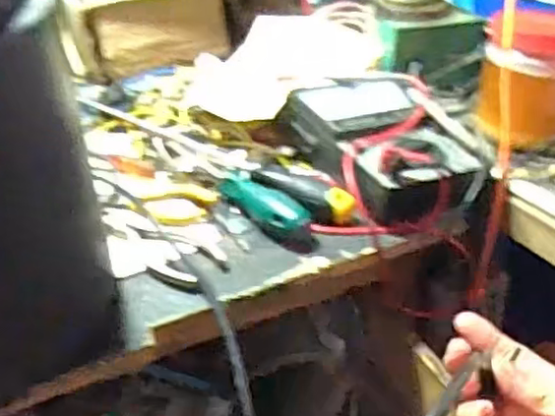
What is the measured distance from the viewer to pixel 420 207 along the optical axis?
0.493 meters

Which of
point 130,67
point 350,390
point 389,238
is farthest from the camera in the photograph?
point 130,67

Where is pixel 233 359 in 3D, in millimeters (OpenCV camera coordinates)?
(-28, 97, 415)

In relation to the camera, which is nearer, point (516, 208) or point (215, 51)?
point (516, 208)

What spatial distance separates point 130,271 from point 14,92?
0.537ft

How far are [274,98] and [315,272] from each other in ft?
0.685

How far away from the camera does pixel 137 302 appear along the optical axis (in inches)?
17.36

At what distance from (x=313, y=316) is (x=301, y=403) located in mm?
73

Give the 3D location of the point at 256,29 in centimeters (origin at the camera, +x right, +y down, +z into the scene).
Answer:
(-2.2, -18.7, 67.9)

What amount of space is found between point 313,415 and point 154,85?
356mm

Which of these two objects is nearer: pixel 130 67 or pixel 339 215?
pixel 339 215

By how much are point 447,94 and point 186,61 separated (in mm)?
285

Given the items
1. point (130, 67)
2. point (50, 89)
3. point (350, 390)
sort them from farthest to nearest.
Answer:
point (130, 67) → point (350, 390) → point (50, 89)

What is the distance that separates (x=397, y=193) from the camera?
486 mm

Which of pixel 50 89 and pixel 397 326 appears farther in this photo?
pixel 397 326

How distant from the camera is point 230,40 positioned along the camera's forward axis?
74.2 centimetres

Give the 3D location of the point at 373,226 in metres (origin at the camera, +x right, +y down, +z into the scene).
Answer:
(0.072, 0.014, 0.487)

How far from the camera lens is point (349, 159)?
0.498 meters

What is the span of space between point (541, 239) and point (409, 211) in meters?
0.110

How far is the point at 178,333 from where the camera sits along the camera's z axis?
514 millimetres

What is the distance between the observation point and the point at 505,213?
0.537m

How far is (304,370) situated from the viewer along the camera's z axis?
1.787 ft

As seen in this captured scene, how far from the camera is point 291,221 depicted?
1.577 ft
